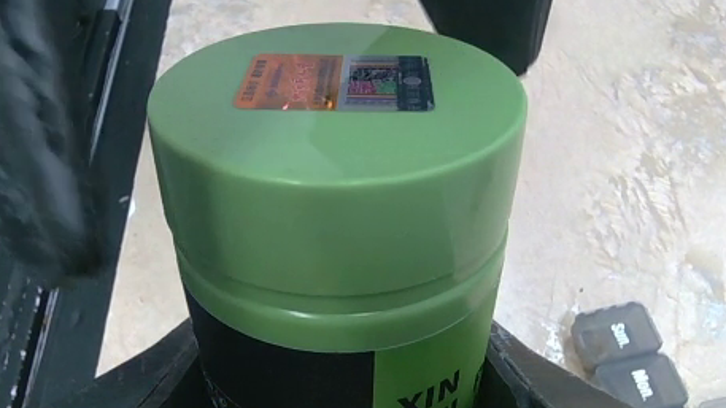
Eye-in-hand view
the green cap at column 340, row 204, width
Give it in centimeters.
approximately 4.3 cm

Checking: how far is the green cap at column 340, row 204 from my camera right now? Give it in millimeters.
approximately 64 mm

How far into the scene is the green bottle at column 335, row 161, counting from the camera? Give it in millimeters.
approximately 66 mm

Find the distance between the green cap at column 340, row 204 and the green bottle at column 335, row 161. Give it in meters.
approximately 0.005 m

